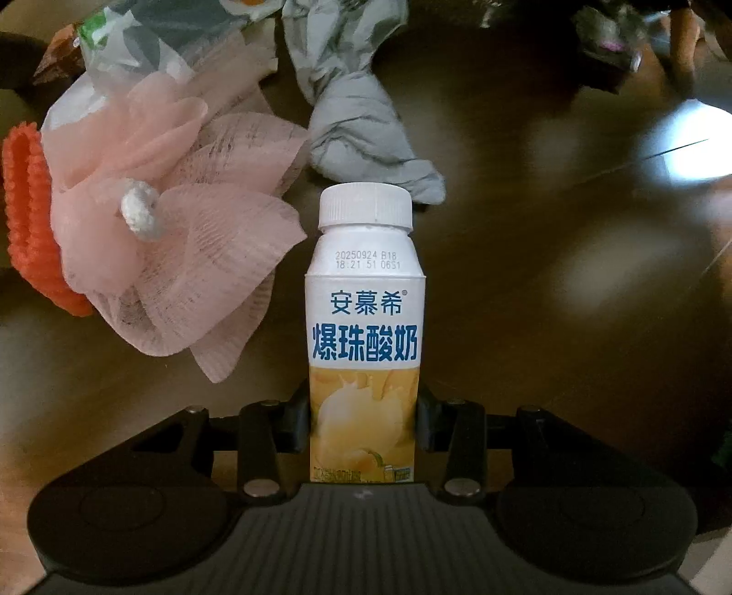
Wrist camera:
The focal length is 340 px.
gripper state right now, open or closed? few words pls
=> Partly open, jaws around a bottle
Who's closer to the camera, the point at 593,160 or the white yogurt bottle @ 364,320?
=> white yogurt bottle @ 364,320
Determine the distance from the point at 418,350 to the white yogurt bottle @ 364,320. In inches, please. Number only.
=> 0.9
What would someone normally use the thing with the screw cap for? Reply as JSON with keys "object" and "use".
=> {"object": "bottle", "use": "holding drinkable yogurt"}
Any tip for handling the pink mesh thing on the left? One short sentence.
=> Pinch it gently by a gathered fold, since the thin mesh is soft and could snag or tear.
